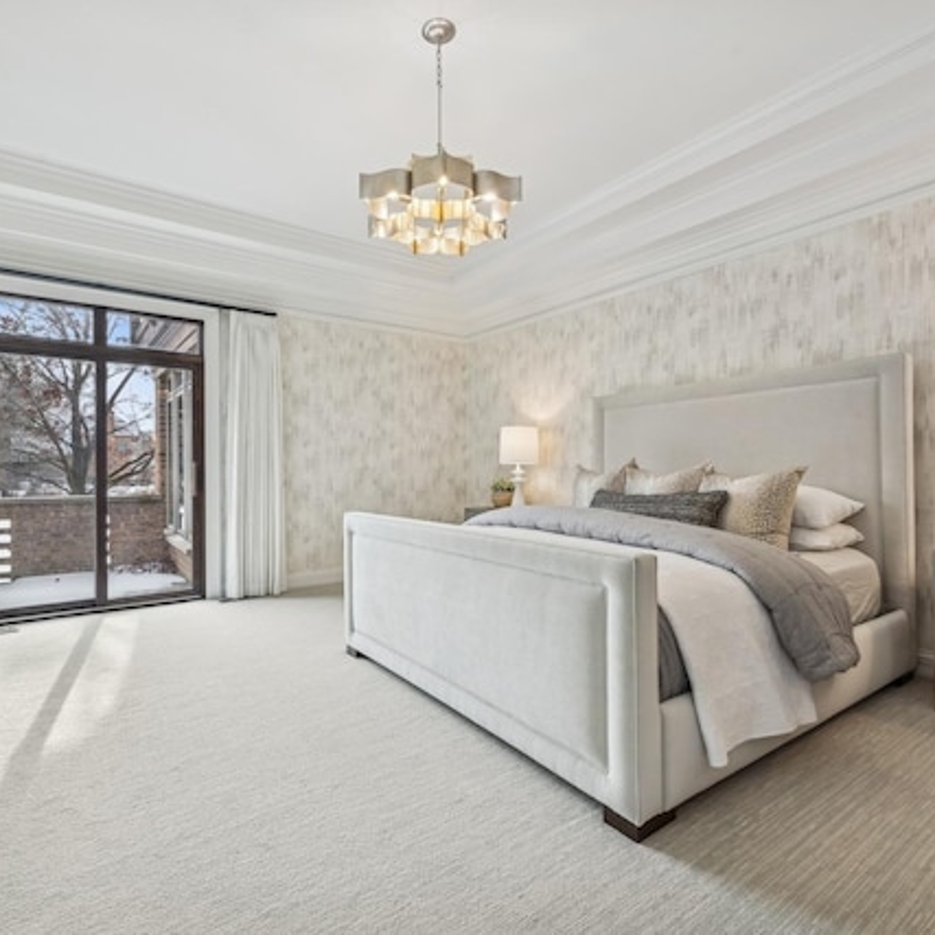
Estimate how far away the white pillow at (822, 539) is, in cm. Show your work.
Opposite edges: (789, 541), (863, 534)
Actual span ~ 35.2 cm
Span in the image = sqrt((863 - 789)**2 + (541 - 534)**2) = 74 px
Focal length ~ 590 px
Depth = focal length * actual span / span in the image = 590 * 35.2 / 74 = 280.6 cm
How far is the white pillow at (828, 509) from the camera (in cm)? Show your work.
Opposite edges: (793, 503), (863, 509)
Actual span ~ 33.8 cm
Span in the image = sqrt((863 - 793)**2 + (509 - 503)**2) = 70 px
Depth = focal length * actual span / span in the image = 590 * 33.8 / 70 = 284.9 cm
